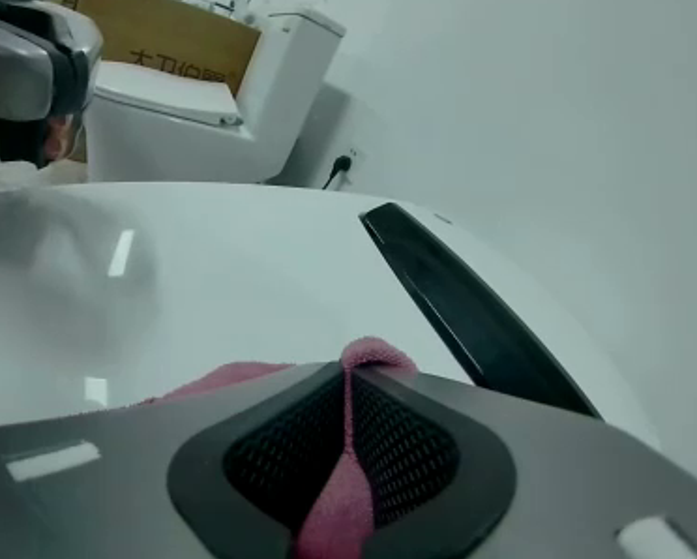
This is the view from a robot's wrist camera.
Which is nearer to the camera, would you say: point 205,4 or point 152,100?
Answer:
Point 152,100.
Which one is more in the foreground, point 469,126 or point 201,272?
Answer:
Point 201,272.
Camera distance of point 173,297?
Answer:
13.3 centimetres.
Give me the depth of point 407,391.
Answer:
9.0 centimetres.
